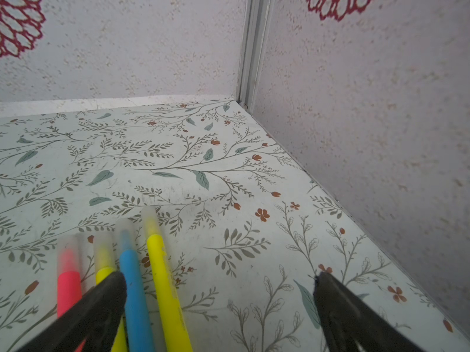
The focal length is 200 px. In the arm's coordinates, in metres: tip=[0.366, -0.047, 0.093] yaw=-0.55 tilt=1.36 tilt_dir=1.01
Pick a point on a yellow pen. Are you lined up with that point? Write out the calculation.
Yellow pen: at (177, 340)
Where the gripper would land, going straight down: (214, 336)
Gap right in the image ~ -0.026 m
Gap up in the image ~ -0.005 m
Image right, in the arm's axes = (cos(yaw), sin(yaw)) = (cos(-0.55), sin(-0.55)) = (0.853, -0.523)
Image up, in the arm's axes = (-sin(yaw), cos(yaw)) = (0.523, 0.853)
Move = gap right * image right + gap up * image up = -0.026 * (0.853, -0.523) + (-0.005) * (0.523, 0.853) = (-0.025, 0.009) m
Goal = tip + move = (0.366, -0.047) + (-0.025, 0.009) = (0.341, -0.038) m
Distance to move = sqrt((-0.025)**2 + 0.009**2) = 0.027 m
Lined up (within 0.02 m)? 0.027 >= 0.02, so no
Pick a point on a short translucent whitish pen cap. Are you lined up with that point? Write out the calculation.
Short translucent whitish pen cap: at (67, 243)
Where the gripper would land, going straight down: (214, 336)
Gap right in the image ~ -0.143 m
Gap up in the image ~ 0.066 m
Image right, in the arm's axes = (cos(yaw), sin(yaw)) = (cos(-0.55), sin(-0.55)) = (0.853, -0.523)
Image up, in the arm's axes = (-sin(yaw), cos(yaw)) = (0.523, 0.853)
Move = gap right * image right + gap up * image up = -0.143 * (0.853, -0.523) + 0.066 * (0.523, 0.853) = (-0.087, 0.131) m
Goal = tip + move = (0.366, -0.047) + (-0.087, 0.131) = (0.279, 0.084) m
Distance to move = sqrt((-0.087)**2 + 0.131**2) = 0.157 m
Lined up (within 0.02 m)? 0.157 >= 0.02, so no
